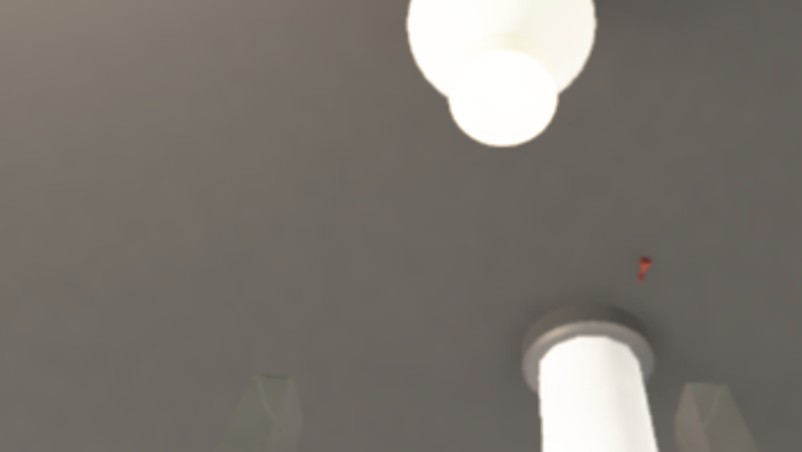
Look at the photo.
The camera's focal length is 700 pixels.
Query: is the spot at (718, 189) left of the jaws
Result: No
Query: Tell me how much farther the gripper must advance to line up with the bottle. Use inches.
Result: 5.0 inches
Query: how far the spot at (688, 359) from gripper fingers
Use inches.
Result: 16.3 inches
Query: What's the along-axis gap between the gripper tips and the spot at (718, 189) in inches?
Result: 10.1 inches
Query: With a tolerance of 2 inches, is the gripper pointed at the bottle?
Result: Yes
